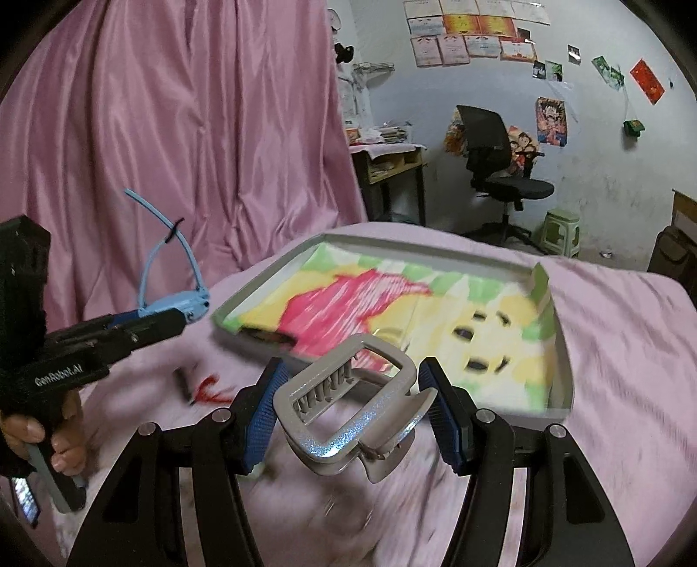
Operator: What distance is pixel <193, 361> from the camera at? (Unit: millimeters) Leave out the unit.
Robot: 242
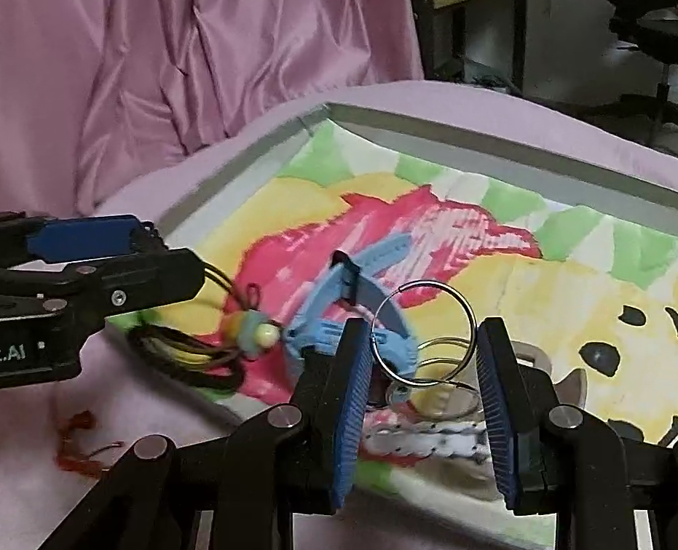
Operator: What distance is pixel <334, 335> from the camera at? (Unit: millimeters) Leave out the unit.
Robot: 168
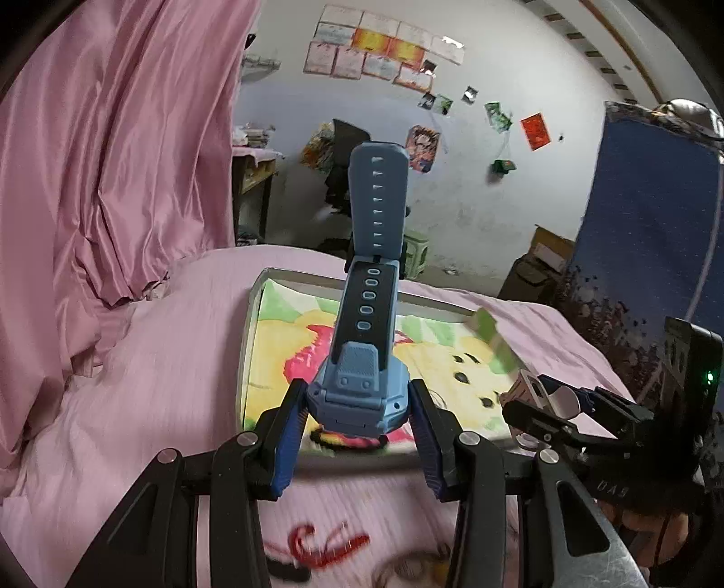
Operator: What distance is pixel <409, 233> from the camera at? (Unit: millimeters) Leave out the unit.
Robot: 1989
